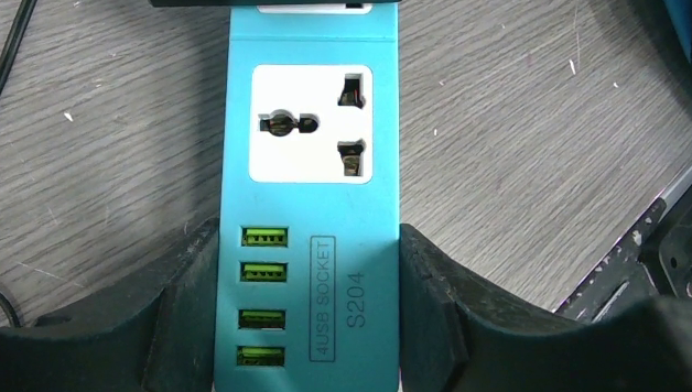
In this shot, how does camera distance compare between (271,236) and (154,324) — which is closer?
(154,324)

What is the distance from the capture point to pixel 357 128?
0.130m

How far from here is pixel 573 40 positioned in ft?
0.889

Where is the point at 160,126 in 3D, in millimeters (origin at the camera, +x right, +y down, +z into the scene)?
(-61, -23, 151)

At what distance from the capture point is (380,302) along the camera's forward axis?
12.6 centimetres

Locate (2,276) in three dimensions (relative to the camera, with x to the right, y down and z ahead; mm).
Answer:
(-95, 23, 126)

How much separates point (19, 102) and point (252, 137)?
0.071 meters

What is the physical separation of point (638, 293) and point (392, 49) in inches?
8.88

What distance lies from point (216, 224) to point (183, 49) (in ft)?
0.214

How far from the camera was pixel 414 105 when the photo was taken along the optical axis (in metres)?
0.207

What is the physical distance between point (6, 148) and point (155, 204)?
0.045 metres

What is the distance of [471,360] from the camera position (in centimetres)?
7.6

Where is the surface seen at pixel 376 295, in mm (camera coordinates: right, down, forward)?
(8, 26, 126)

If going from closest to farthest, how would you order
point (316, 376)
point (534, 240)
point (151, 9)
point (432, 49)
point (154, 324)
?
point (154, 324), point (316, 376), point (151, 9), point (432, 49), point (534, 240)

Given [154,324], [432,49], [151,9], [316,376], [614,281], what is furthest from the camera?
[614,281]

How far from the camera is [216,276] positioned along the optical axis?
129 millimetres

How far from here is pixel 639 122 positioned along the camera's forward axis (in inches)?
11.61

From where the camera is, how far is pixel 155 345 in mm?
83

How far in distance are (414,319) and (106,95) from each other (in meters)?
0.114

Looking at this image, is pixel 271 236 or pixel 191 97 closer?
pixel 271 236

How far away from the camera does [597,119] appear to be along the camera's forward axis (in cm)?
27.3

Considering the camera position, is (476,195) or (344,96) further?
(476,195)
